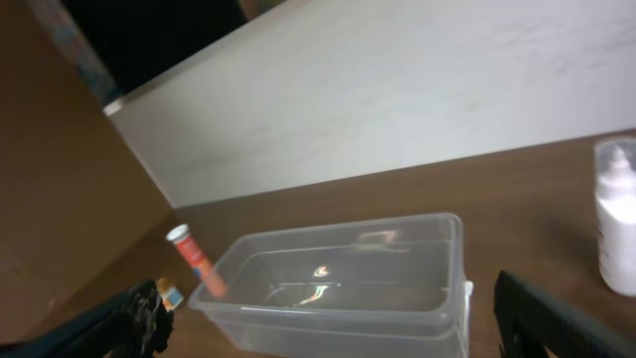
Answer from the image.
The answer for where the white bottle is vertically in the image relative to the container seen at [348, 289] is up.
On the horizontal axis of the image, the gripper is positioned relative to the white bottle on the left.
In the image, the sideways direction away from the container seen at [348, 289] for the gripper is left.
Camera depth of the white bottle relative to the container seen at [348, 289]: closer.
